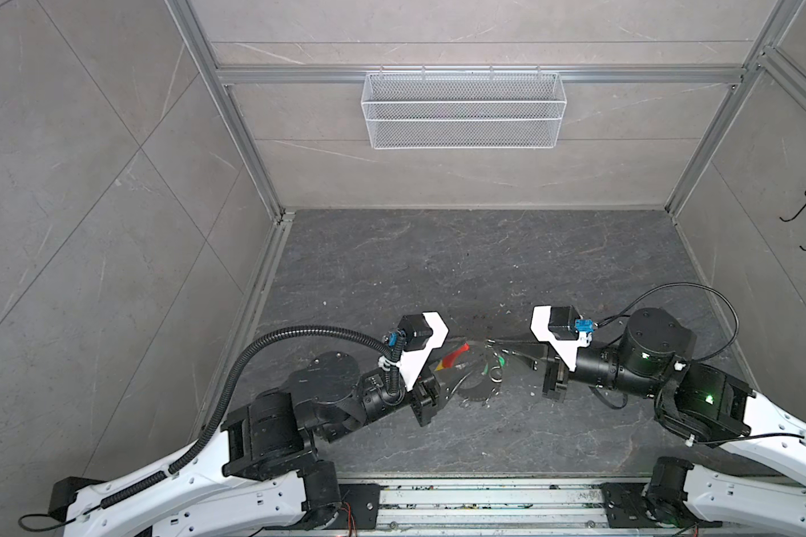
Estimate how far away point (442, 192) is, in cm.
123.1
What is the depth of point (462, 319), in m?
1.000
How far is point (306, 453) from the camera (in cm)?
43.8
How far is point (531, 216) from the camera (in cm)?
121.8
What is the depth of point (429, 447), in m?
0.817
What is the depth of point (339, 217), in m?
1.217
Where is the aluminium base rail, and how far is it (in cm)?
(406, 504), 76.5 cm
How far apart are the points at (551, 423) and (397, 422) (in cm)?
31.6
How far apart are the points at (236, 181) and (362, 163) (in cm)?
32.1
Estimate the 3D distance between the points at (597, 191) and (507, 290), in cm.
43.4
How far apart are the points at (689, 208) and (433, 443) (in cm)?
97.5
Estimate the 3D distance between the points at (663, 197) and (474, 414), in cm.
85.8
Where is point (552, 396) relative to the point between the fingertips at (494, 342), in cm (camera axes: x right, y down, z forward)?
7.0, 6.0, -3.6
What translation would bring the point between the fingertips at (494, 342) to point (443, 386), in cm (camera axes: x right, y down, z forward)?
-6.6, 3.4, -7.6
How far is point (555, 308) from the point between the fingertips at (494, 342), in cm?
12.8
